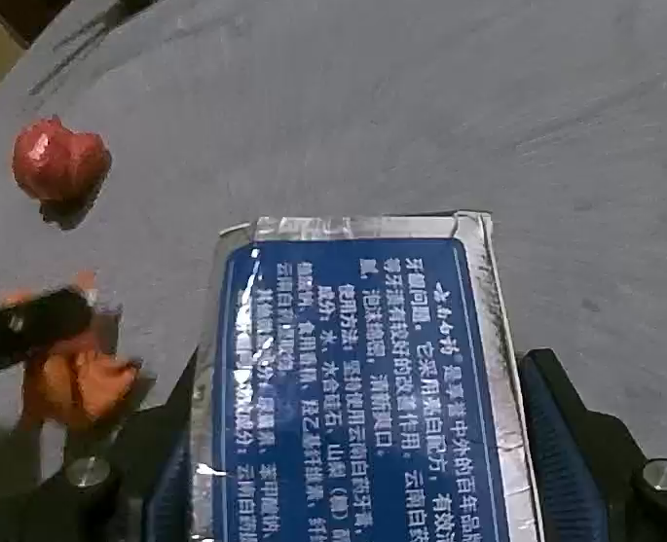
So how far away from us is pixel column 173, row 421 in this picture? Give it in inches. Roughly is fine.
4

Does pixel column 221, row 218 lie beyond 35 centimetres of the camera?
No.

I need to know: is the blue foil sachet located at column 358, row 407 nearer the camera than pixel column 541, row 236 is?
Yes.

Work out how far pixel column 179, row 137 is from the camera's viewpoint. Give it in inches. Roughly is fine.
12

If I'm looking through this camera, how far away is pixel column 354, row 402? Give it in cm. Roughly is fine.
9

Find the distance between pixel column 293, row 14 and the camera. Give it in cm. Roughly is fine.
31

